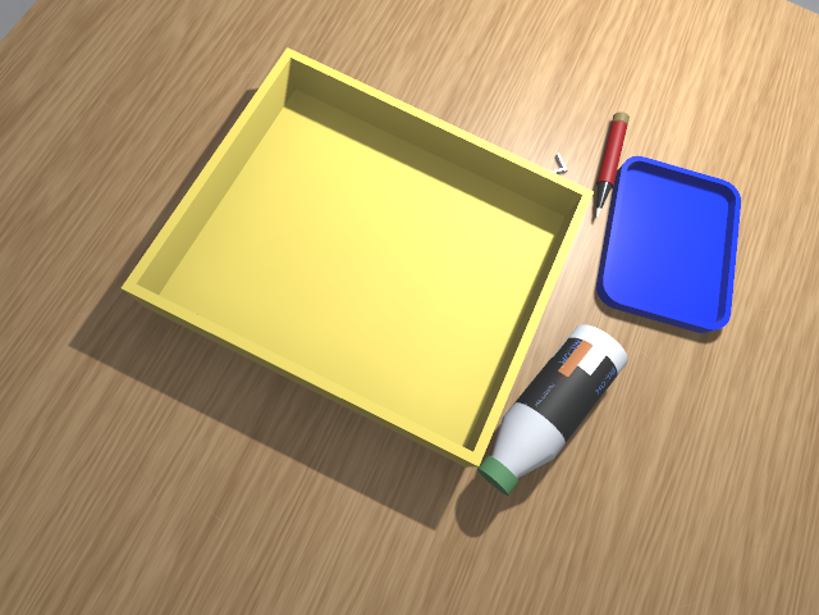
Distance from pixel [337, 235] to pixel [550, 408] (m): 0.231
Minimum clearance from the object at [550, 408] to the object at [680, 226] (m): 0.046
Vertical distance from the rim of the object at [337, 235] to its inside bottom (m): 0.042
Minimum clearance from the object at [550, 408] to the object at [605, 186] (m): 0.116
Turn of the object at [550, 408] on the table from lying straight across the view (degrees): 48
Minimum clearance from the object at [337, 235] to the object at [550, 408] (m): 0.004
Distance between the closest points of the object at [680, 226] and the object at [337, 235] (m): 0.033
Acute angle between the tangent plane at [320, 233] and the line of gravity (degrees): 90
